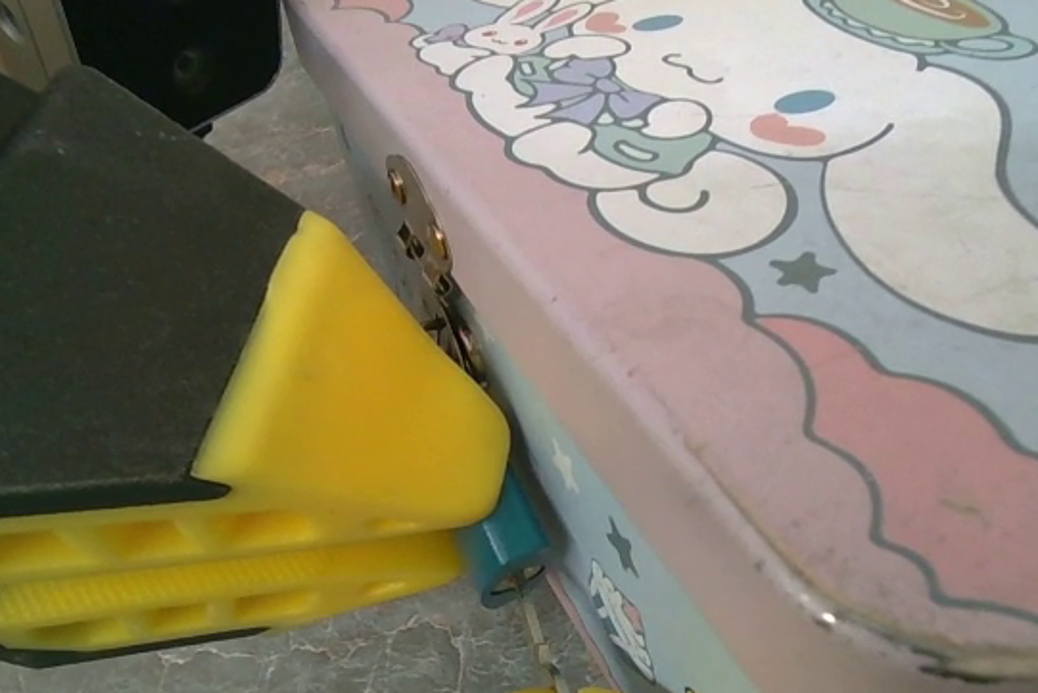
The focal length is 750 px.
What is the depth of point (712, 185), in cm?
7.5
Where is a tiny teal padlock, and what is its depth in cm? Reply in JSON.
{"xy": [503, 548], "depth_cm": 9.8}
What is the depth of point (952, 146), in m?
0.074
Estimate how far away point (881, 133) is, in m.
0.076
